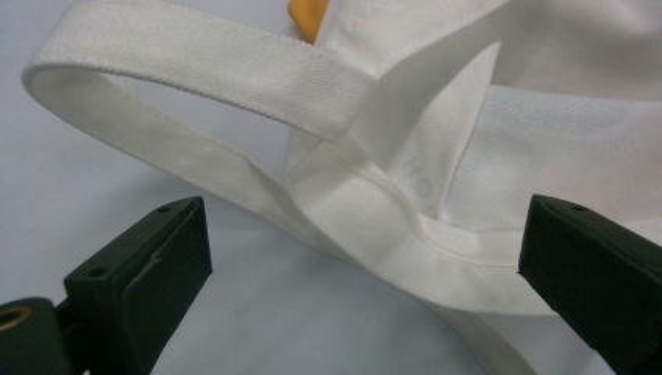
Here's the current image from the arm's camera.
Q: Depth-wise, how much farther is pixel (470, 21) than the white strap at (195, 71)?
A: 0.035m
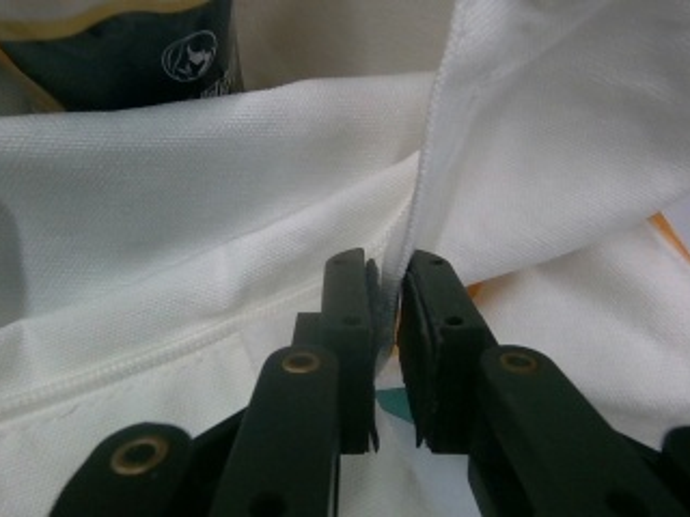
Q: Depth-wise, how much farther is pixel (365, 104) than pixel (484, 444)?
A: 0.048m
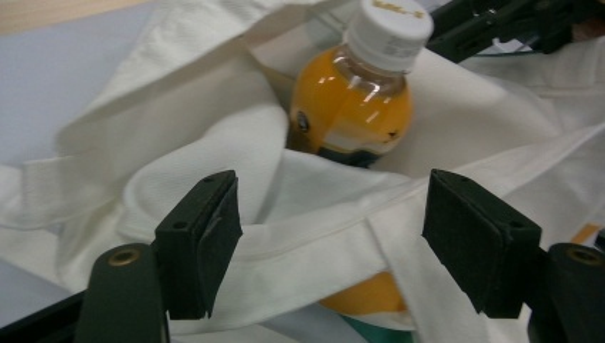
Q: Depth-wise, how much farther is pixel (373, 309) than the bottle at (357, 107)?
A: 0.047m
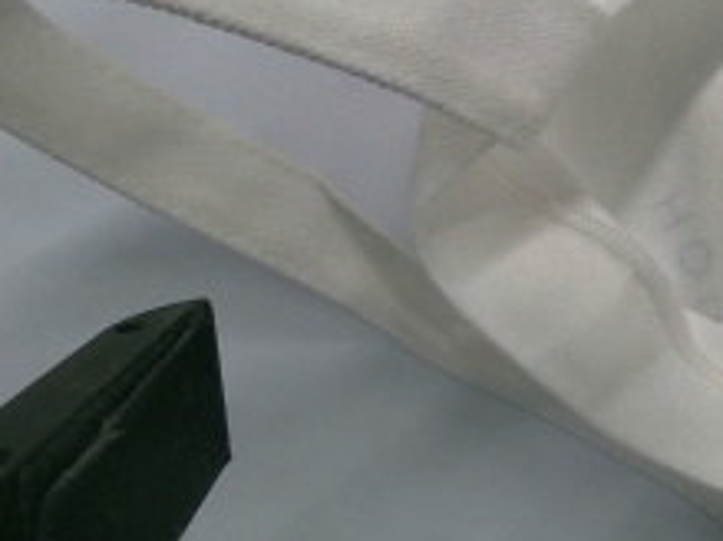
Q: Depth-wise, how much farther is the stitched bag hem at (701, 361) than the white strap at (278, 1)?
A: 0.039m
